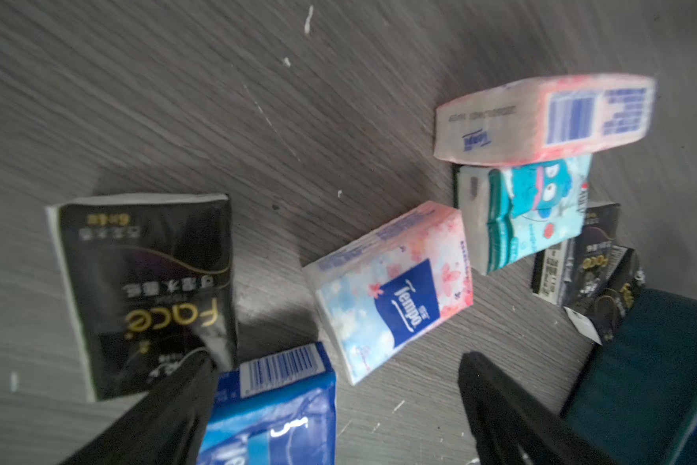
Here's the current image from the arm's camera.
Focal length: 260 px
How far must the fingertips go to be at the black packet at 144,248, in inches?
2.8 inches
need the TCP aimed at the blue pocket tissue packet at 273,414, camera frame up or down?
down
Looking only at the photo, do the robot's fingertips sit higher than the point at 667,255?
no
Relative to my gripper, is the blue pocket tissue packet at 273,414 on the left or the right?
left
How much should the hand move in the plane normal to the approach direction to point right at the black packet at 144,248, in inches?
left: 2.2 inches, then up: 1.7 inches
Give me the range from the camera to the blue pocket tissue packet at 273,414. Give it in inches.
4.1 inches
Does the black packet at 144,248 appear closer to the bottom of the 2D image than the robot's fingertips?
no
